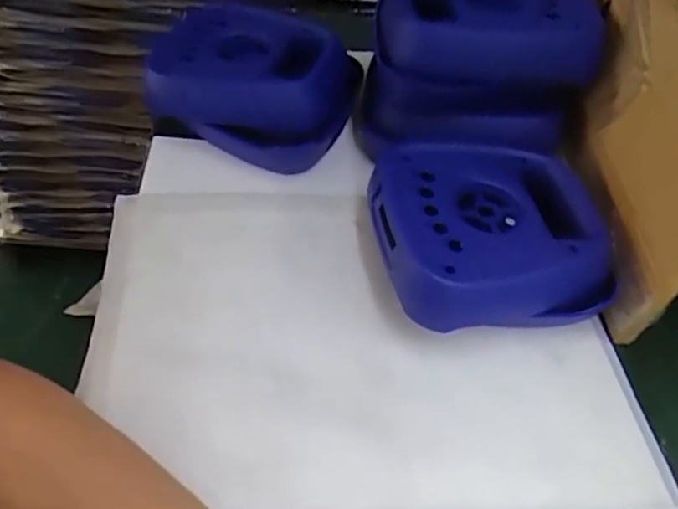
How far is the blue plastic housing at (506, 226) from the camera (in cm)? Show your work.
Edge pixels: (375, 237), (608, 237)
True span ≈ 18.8 cm
Span in the image = 608 - 375 = 233 px
Focal length ≈ 560 px
Distance = focal length · true span / span in the image = 560 · 18.8 / 233 = 45.2 cm
